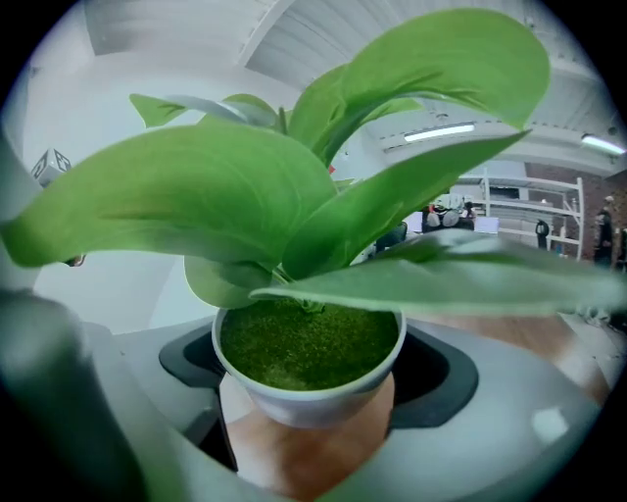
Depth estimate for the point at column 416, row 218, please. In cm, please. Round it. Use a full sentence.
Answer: In this image, the depth of the point at column 416, row 218 is roughly 221 centimetres.
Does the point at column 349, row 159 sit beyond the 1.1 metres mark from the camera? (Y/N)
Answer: Y
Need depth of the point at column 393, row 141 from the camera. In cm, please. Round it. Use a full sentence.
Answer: The point at column 393, row 141 sits 264 centimetres from the camera.
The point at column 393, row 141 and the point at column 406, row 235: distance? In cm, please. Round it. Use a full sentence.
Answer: The vector from the point at column 393, row 141 to the point at column 406, row 235 has a length of 240 centimetres.
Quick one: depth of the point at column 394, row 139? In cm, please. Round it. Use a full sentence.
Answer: From the viewpoint of this photo, the point at column 394, row 139 is 260 centimetres away.
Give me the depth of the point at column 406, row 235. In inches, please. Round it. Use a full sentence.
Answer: Measured from the camera, the point at column 406, row 235 is 72 inches away.
